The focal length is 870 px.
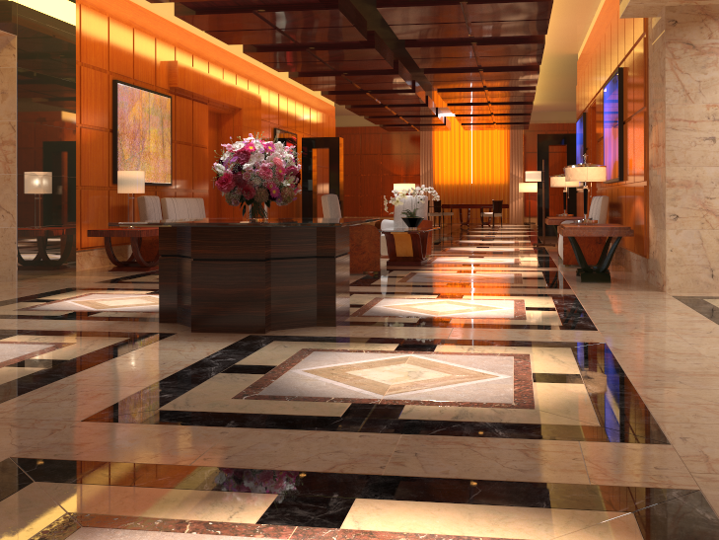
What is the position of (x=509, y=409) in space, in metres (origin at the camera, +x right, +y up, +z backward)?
(0.64, -0.59, -3.77)

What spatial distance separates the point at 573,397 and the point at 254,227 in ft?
8.68

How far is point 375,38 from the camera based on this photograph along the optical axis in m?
13.6

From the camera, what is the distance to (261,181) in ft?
20.4

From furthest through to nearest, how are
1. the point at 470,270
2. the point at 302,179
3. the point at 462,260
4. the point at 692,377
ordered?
the point at 302,179 → the point at 462,260 → the point at 470,270 → the point at 692,377

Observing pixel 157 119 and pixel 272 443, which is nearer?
pixel 272 443

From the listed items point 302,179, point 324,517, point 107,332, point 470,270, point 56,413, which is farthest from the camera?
point 302,179

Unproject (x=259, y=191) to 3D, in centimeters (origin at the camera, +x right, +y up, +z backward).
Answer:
(-72, 57, -632)

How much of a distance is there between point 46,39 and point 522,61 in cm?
803

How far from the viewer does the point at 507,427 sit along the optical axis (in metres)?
3.47

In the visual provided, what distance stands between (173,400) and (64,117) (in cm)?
769

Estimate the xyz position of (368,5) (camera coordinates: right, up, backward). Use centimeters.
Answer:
(15, 443, -1437)

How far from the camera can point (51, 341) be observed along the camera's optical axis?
18.6 ft

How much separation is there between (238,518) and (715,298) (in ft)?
21.0

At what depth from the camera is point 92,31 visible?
1144 centimetres

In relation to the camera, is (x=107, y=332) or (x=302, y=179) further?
(x=302, y=179)

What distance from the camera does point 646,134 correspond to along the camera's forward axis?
9.24 meters

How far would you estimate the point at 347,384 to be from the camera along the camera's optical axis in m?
4.29

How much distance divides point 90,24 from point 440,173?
2268 centimetres

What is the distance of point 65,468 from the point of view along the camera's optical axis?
118 inches

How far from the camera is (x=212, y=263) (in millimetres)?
5926

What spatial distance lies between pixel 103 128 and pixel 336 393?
8855 millimetres

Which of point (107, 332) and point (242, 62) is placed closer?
point (107, 332)
